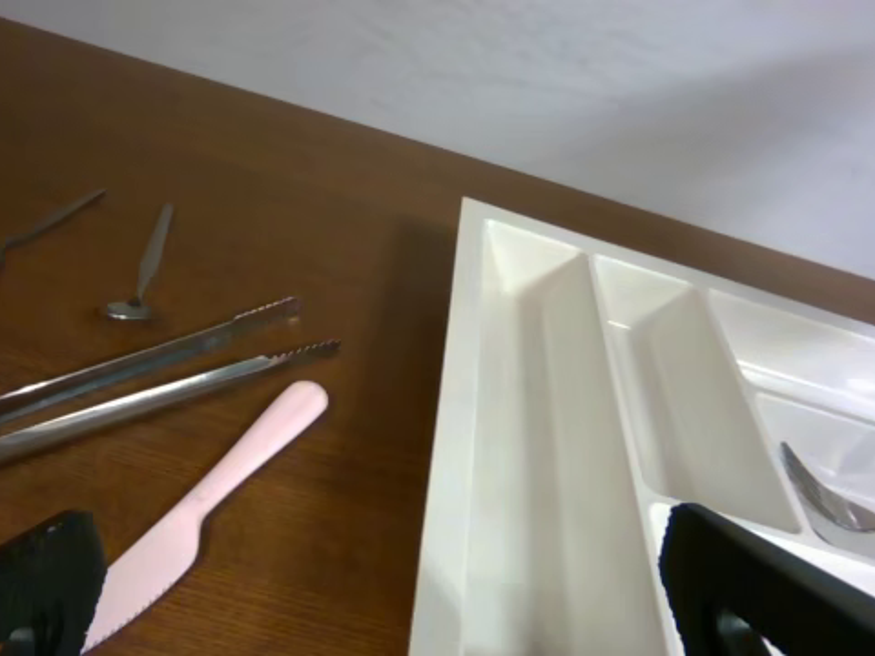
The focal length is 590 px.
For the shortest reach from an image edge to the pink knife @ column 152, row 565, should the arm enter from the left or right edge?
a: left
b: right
a
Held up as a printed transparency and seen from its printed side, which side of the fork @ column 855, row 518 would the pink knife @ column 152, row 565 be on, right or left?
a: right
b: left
b
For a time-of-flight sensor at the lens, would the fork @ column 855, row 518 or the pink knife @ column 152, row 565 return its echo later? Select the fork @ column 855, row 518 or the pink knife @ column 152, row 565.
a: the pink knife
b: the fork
b
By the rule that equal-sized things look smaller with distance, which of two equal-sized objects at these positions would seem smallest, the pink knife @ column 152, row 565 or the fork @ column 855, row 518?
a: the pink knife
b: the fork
b
